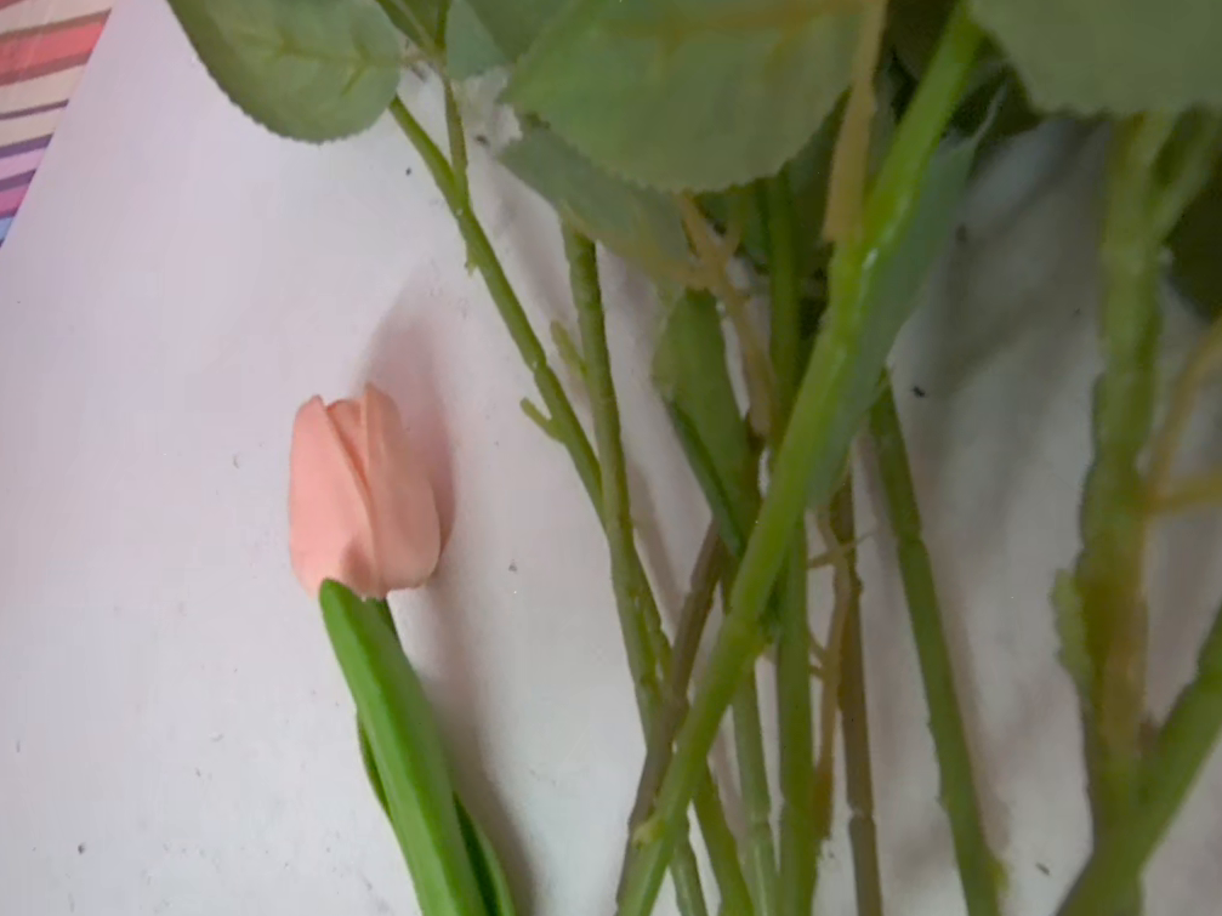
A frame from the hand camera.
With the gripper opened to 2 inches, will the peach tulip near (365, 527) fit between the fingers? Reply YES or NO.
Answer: YES
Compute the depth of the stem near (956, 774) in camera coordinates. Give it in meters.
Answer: The stem near (956, 774) has a depth from the camera of 0.129 meters.
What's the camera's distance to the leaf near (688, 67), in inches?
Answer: Measured from the camera, the leaf near (688, 67) is 4.0 inches away.
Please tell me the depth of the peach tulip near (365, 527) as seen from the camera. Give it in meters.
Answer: The peach tulip near (365, 527) has a depth from the camera of 0.170 meters.
